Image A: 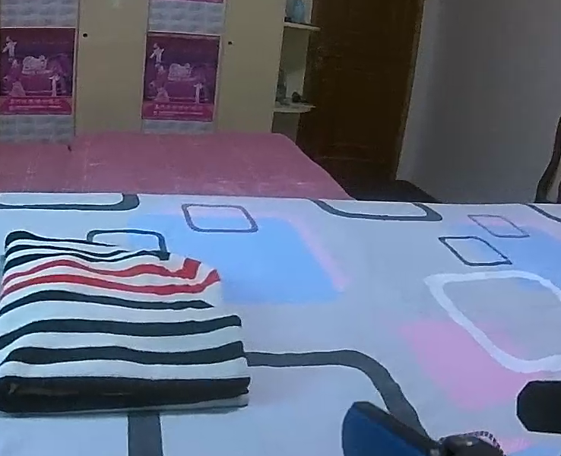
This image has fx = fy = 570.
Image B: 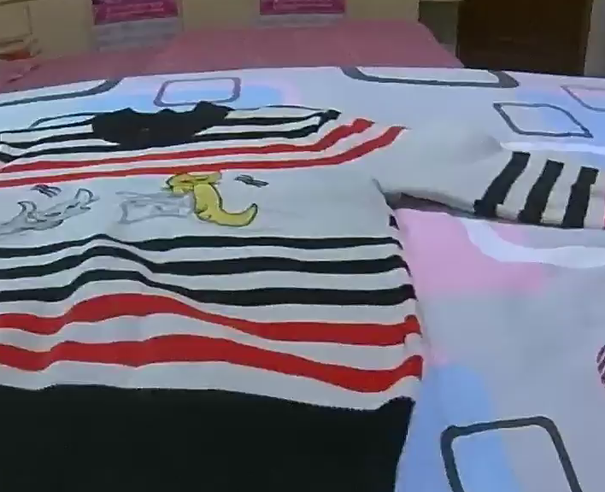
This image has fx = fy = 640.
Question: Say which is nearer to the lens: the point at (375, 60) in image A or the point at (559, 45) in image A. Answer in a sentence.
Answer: The point at (559, 45) in image A is in front.

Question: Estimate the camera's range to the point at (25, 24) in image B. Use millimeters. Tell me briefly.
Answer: 2611 millimeters, roughly.

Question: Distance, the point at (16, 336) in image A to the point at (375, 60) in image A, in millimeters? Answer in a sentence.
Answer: It comes to 3633 millimeters.

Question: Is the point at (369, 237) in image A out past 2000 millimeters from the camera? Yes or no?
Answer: No.

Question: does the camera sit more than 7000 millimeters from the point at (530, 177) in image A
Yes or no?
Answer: No.

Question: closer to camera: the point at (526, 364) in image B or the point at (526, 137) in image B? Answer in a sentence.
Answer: The point at (526, 364) in image B is in front.

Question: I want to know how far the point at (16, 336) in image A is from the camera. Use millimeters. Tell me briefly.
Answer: Close to 429 millimeters.

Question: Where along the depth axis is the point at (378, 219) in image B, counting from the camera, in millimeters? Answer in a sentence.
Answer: I'd say 442 millimeters.

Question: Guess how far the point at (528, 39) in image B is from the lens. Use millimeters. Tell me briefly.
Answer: Approximately 3341 millimeters.

